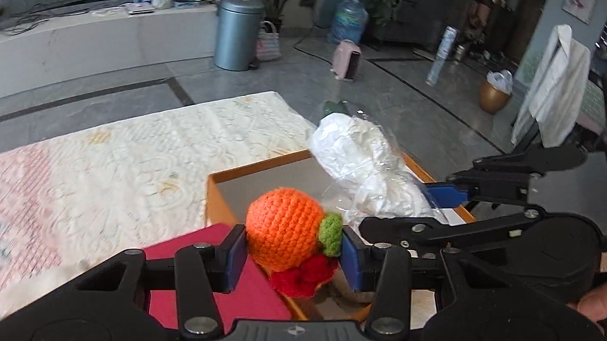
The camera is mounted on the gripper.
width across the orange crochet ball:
3.2cm.
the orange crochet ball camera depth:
13.3cm.
